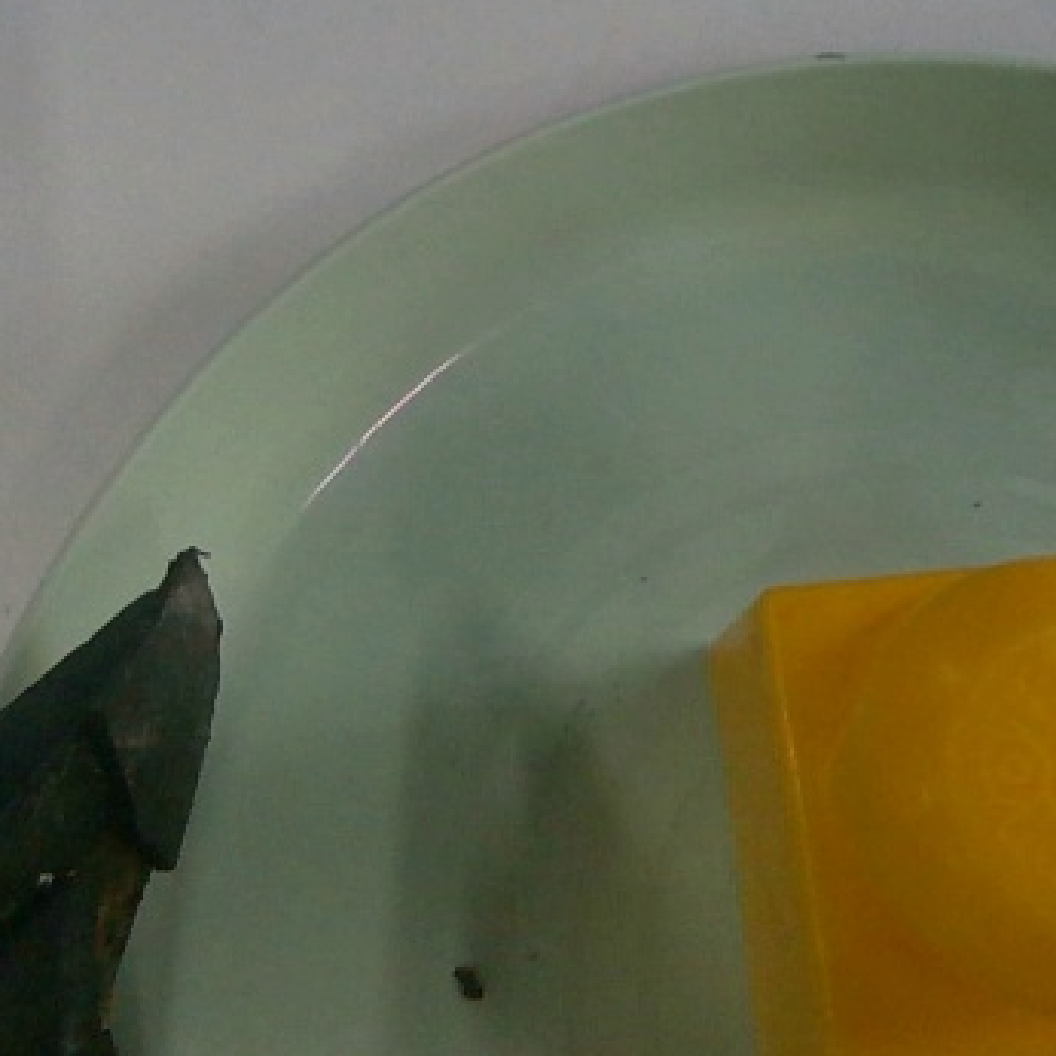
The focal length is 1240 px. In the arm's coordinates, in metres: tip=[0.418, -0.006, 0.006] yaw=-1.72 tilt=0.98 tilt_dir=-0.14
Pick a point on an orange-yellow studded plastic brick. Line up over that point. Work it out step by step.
Orange-yellow studded plastic brick: pixel (1023, 819)
Where the gripper would land: (694, 702)
Gap right in the picture ≈ 0.017 m
Gap up in the picture ≈ -0.017 m
Picture right, in the arm's axes = (cos(yaw), sin(yaw)) = (cos(-1.72), sin(-1.72)) = (-0.149, -0.989)
Picture up, in the arm's axes = (-sin(yaw), cos(yaw)) = (0.989, -0.149)
Move = gap right × picture right + gap up × picture up = 0.017 × (-0.149, -0.989) + (-0.017) × (0.989, -0.149) = (-0.019, -0.014) m
New position = tip + move = (0.418, -0.006) + (-0.019, -0.014) = (0.399, -0.020) m
Distance to move = √((-0.019)² + (-0.014)²) = 0.024 m
Already lined up (within 0.02 m)? 0.024 ≥ 0.02, so no
